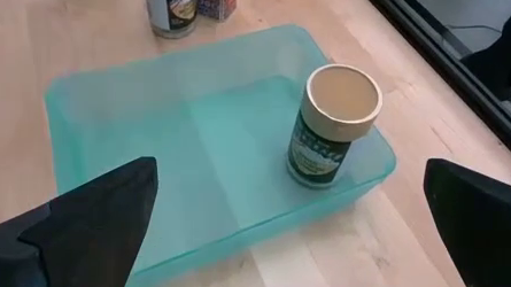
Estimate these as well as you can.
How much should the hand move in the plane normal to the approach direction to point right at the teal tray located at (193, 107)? 0.078 m to the left, 0.084 m down
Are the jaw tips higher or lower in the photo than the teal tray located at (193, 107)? lower
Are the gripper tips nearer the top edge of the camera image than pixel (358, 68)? no
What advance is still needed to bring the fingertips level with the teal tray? approximately 0.276 m
